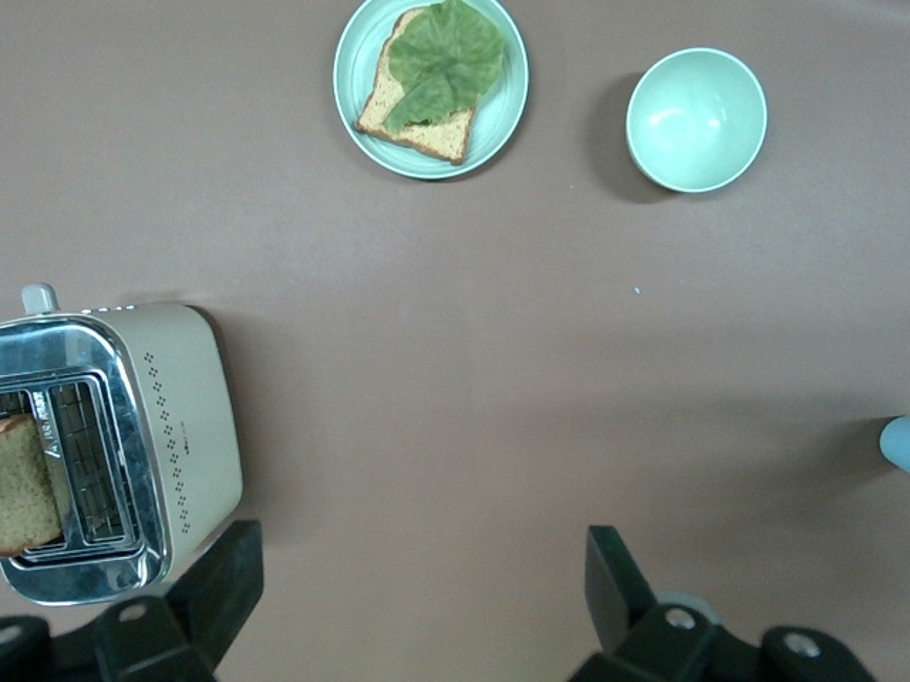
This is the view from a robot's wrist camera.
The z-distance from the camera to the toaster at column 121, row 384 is 44.6 centimetres.
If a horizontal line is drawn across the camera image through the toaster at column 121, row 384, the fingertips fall below it.
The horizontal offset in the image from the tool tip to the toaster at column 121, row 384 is 26.6 centimetres left.
